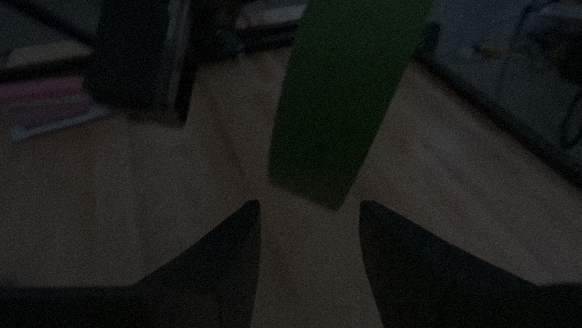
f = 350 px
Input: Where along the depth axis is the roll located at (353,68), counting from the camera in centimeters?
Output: 7.9
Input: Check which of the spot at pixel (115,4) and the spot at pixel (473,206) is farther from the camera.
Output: spot at pixel (473,206)
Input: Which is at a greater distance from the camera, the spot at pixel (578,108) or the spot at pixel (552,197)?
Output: spot at pixel (578,108)
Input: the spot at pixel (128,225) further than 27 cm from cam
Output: Yes.
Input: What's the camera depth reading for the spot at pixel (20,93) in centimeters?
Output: 44.9
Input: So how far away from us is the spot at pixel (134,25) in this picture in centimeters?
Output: 8.7
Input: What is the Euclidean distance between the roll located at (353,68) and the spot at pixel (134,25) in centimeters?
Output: 5.7
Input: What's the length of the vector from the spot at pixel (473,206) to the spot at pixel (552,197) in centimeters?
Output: 10.7
